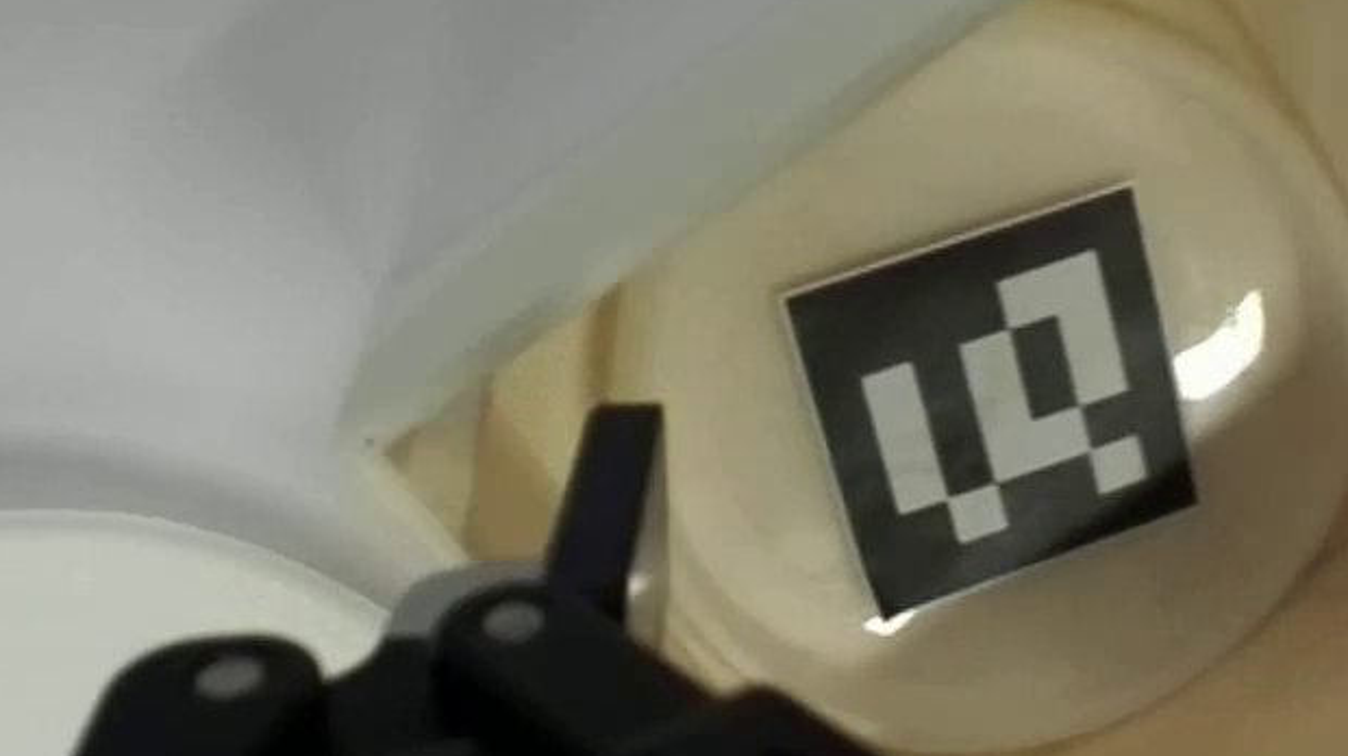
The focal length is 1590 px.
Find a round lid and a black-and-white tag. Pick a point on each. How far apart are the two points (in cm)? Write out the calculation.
Round lid: pixel (979, 624), depth ≈ 26.3 cm
Black-and-white tag: pixel (979, 346), depth ≈ 25.0 cm
Offset in the image plane ≈ 4.7 cm
Depth offset = 26.3 − 25.0 = 1.3 cm
Straight-line distance = √(offset in the image plane² + depth offset²) = √(4.7² + 1.3²) = 4.9 cm
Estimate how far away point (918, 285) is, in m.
0.246
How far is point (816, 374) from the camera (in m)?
0.247
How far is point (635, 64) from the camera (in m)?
0.233
